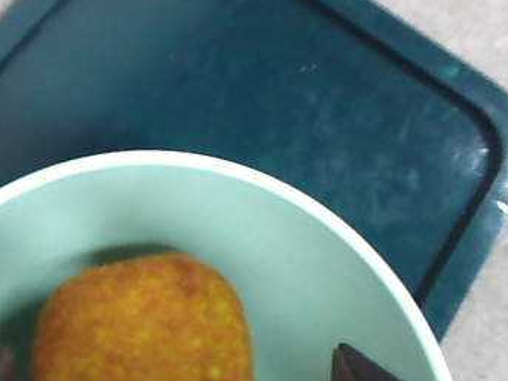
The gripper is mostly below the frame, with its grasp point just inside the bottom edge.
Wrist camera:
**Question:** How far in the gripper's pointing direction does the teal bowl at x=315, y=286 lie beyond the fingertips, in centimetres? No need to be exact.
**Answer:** Approx. 4 cm

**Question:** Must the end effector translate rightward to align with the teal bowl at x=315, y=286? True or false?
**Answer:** True

